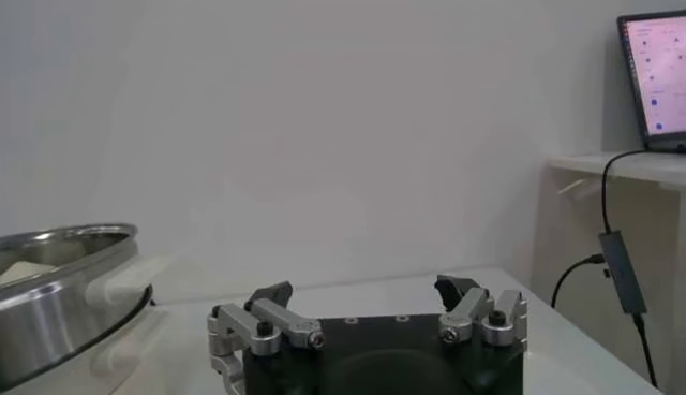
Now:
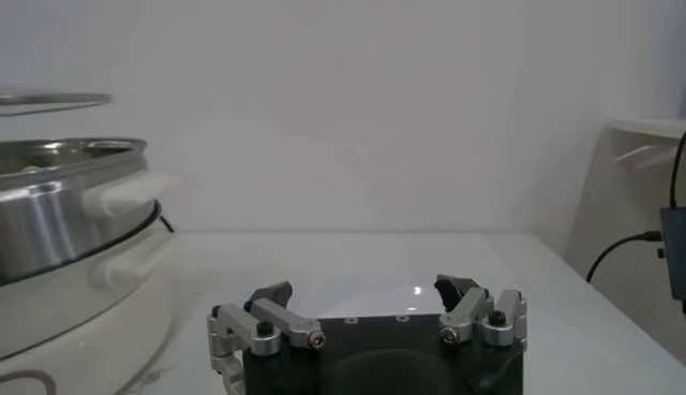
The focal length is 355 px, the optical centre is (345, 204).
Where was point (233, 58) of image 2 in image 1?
[205, 133]
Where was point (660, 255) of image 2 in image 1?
[607, 275]
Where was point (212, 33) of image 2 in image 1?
[184, 113]
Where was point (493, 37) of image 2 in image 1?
[438, 98]
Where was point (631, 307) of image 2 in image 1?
[595, 325]
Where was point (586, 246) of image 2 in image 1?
[547, 272]
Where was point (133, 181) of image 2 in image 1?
[128, 269]
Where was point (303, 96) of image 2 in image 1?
[274, 162]
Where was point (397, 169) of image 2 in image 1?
[367, 220]
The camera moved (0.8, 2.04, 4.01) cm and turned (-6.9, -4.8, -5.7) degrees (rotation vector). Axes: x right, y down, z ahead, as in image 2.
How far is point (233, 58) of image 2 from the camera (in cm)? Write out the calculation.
Same point in image 1: (205, 133)
Lens distortion: small
With the camera's turn undone = (205, 133) rotated by (6.9, 4.8, 5.7) degrees = (244, 78)
Disparity in y = 78 - 58 = 20 px
Pixels from centre = 78 - 204 = -126 px
Depth = (focal length * move down - pixels from centre * move ahead) / disparity = (355 * 2.04 - (-126) * 4.01) / 20 = (724.2 - (-505.26)) / 20 = 1229.46 / 20 = 61.5 cm
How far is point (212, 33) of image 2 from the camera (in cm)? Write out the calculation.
Same point in image 1: (184, 113)
Lens distortion: small
With the camera's turn undone = (184, 113) rotated by (6.9, 4.8, 5.7) degrees = (225, 55)
Disparity in y = 55 - 33 = 22 px
Pixels from centre = 55 - 204 = -149 px
Depth = (focal length * move down - pixels from centre * move ahead) / disparity = (355 * 2.04 - (-149) * 4.01) / 22 = (724.2 - (-597.49)) / 22 = 1321.69 / 22 = 60.1 cm
